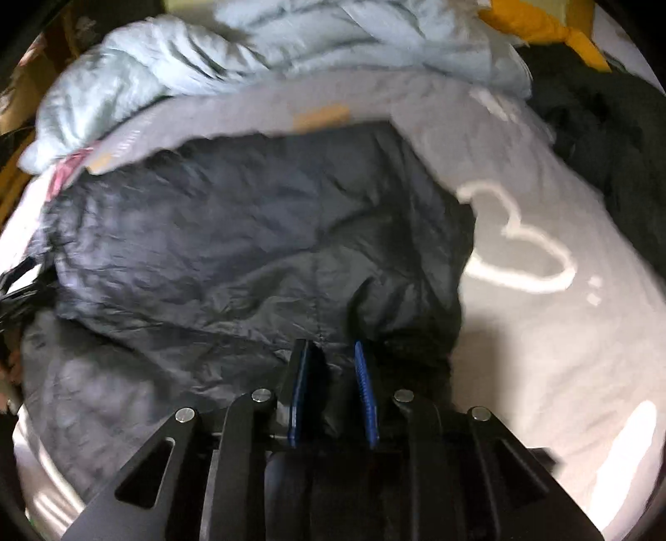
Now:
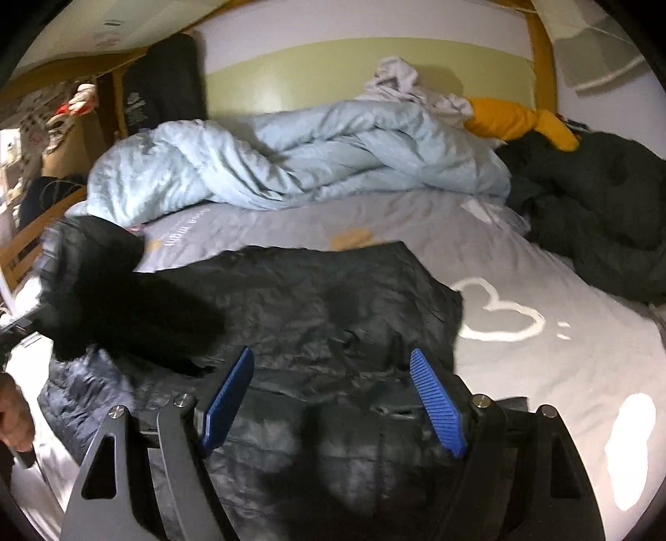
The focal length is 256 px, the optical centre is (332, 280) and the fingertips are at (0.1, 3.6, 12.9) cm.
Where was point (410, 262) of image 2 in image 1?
[400, 151]
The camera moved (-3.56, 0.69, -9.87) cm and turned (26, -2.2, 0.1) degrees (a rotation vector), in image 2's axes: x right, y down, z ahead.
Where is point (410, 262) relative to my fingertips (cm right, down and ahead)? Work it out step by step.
In image 1: (400, 151)
Lens distortion: too large to triangulate
Depth ≈ 23.9 cm
Right of the camera ≈ 7.6 cm
Down from the camera ≈ -1.7 cm
From the fingertips = (right, down, depth) - fingertips = (7.6, -1.7, 23.9) - (0.1, 3.6, 12.9) = (7.5, -5.3, 11.0) cm
If I closed now, would that point be between the fingertips? no
